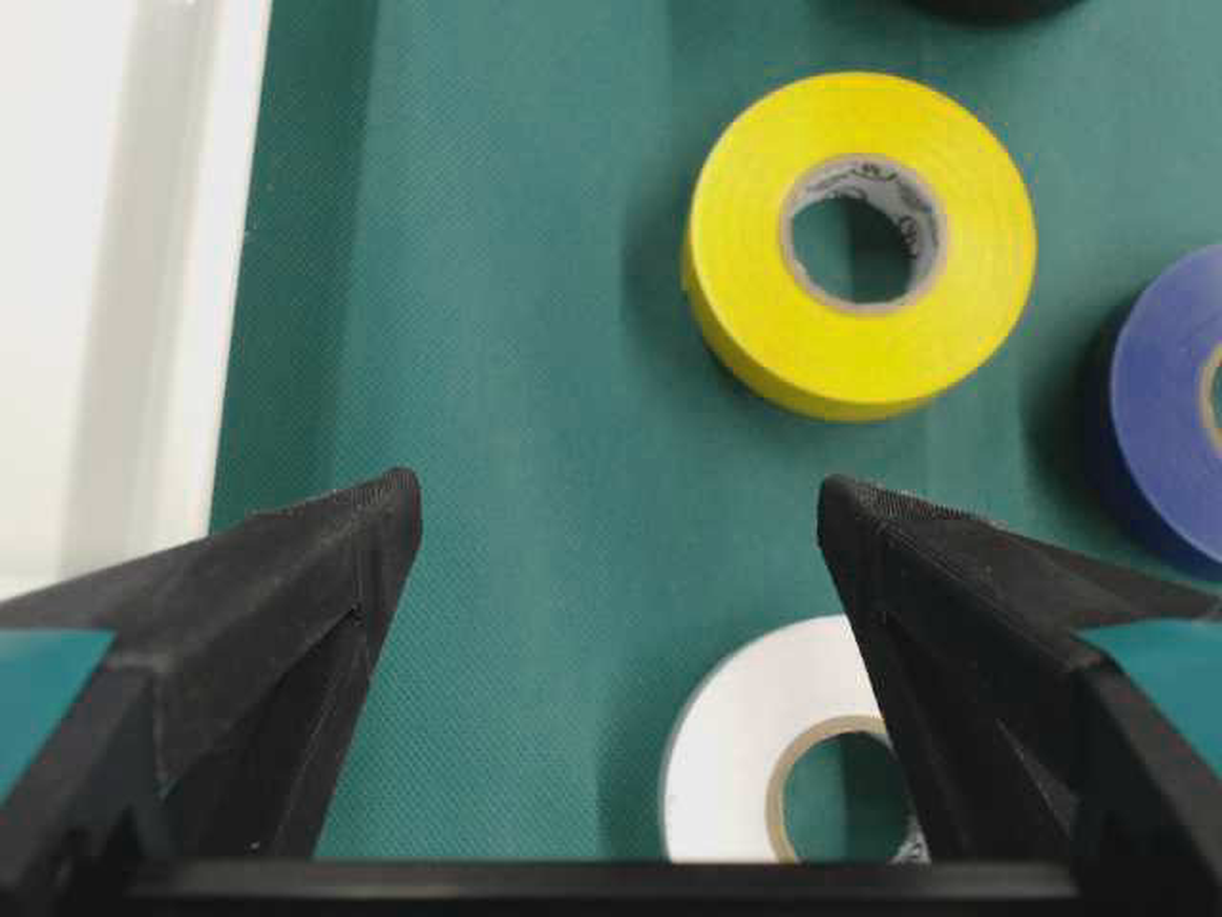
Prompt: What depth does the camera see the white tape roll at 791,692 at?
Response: 24.0 cm

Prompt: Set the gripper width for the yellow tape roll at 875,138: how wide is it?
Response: 7.7 cm

